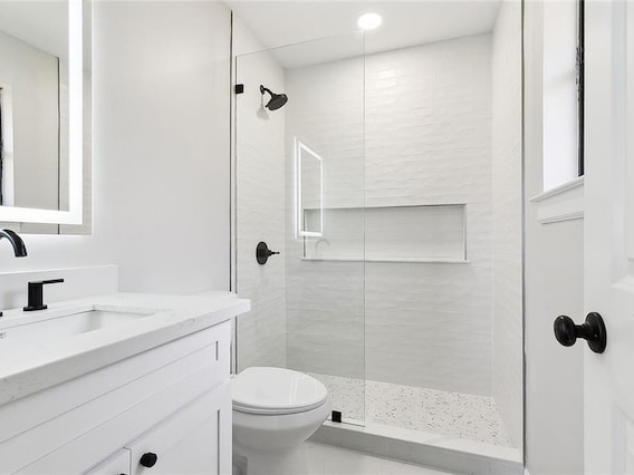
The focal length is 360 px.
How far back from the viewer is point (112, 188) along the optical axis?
139 cm

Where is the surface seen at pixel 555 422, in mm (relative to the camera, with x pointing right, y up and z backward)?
(839, -650, -1280)

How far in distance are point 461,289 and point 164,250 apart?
6.50 ft

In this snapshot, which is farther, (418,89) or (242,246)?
(418,89)

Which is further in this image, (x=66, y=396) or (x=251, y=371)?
(x=251, y=371)

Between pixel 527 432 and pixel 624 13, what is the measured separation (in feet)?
5.68

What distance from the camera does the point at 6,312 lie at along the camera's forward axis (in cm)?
95

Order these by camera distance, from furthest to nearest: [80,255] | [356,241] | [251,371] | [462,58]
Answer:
[462,58], [356,241], [251,371], [80,255]

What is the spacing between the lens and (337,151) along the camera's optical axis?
2174 millimetres

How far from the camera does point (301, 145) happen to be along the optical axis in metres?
2.22

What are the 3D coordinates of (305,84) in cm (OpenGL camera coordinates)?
(-7, 94, -223)

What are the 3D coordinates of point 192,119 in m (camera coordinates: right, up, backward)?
(-0.65, 0.61, -1.89)

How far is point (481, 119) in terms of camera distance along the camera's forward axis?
2539 millimetres

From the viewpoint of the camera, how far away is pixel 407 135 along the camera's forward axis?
269cm

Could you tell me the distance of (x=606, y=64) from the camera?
540 mm

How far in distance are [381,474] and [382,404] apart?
64cm

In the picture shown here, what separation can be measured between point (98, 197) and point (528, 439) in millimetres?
2067

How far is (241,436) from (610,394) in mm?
1303

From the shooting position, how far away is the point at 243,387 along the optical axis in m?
1.61

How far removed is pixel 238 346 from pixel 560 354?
1.60 meters

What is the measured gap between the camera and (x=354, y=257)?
215 centimetres

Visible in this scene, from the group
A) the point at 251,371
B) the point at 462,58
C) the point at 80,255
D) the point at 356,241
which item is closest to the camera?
the point at 80,255

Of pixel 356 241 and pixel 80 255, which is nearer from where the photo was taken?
pixel 80 255
